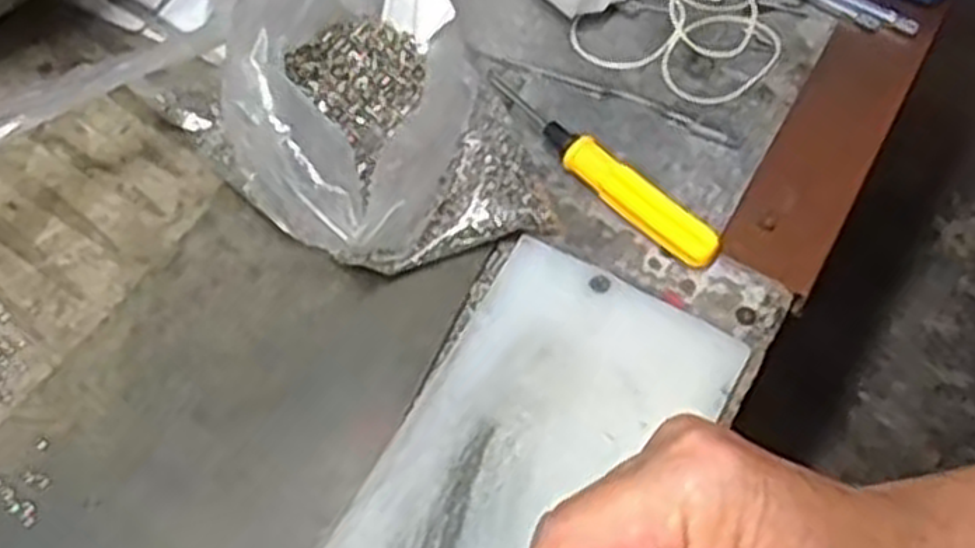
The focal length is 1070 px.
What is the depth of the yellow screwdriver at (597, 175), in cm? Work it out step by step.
Edge pixels: (492, 85), (716, 257)
Real span across the view ≈ 11.0 cm
Span in pixels = √((716 − 492)² + (257 − 85)²) = 282 px
Depth = focal length × real span ÷ span in pixels = 1070 × 11.0 ÷ 282 = 41.7 cm
